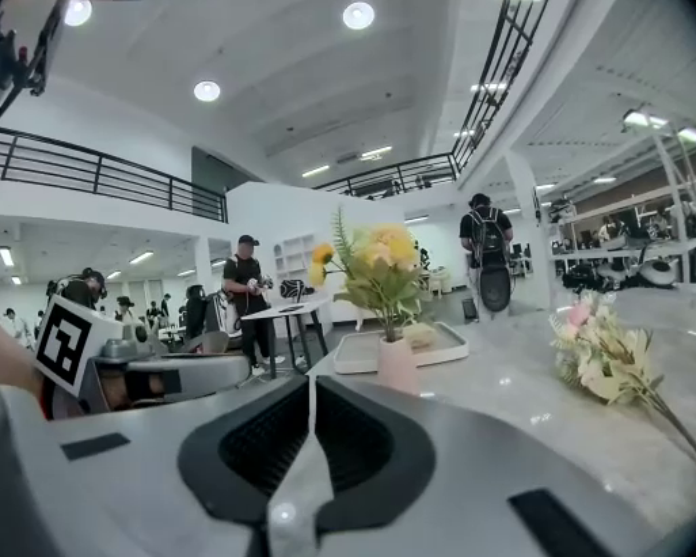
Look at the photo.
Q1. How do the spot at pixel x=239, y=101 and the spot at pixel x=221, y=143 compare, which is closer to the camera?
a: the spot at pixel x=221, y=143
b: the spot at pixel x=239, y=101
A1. b

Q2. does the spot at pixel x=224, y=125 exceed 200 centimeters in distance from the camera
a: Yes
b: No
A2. a

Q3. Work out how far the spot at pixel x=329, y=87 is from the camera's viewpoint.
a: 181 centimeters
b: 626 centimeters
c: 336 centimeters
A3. c

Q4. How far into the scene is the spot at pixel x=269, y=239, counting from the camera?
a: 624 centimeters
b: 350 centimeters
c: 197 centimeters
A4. b

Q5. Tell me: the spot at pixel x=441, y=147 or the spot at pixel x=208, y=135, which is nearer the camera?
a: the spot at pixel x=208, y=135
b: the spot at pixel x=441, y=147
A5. a

